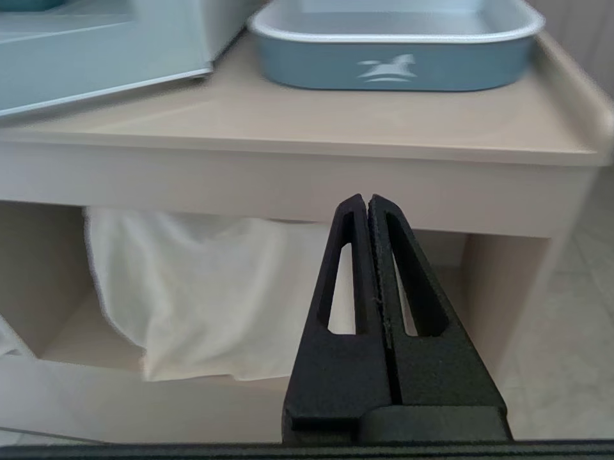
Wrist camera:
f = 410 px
Pixel (588, 329) and pixel (325, 165) differ in depth, and the closer of them is pixel (325, 165).
The distance from the camera to pixel (242, 395) is 77.5 cm.
The range from the camera to pixel (385, 94) is 46.8 cm.
The depth of pixel (495, 59) is 44.0 cm.
Relative to the camera, pixel (223, 348) sits at a depth of 74.1 cm.
In this image, the depth of pixel (601, 77) is roughly 92.0 cm.
Taking depth into account, pixel (601, 77) and pixel (223, 348) are 100.7 cm apart.
